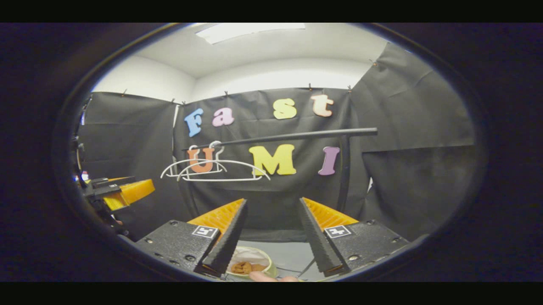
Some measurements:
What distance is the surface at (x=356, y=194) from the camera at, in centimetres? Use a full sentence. The surface at (x=356, y=194) lies at roughly 94.5 cm from the camera.
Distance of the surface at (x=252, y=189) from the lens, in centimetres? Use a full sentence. The surface at (x=252, y=189) sits 106.9 cm from the camera.
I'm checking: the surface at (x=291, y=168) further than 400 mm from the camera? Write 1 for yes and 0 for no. 1
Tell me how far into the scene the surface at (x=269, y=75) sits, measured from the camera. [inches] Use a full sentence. The camera sees the surface at (x=269, y=75) at a depth of 37.4 in.
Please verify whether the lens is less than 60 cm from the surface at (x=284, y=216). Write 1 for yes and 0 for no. 0
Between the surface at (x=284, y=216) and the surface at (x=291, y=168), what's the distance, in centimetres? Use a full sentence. The distance separating the surface at (x=284, y=216) and the surface at (x=291, y=168) is roughly 51.5 cm.
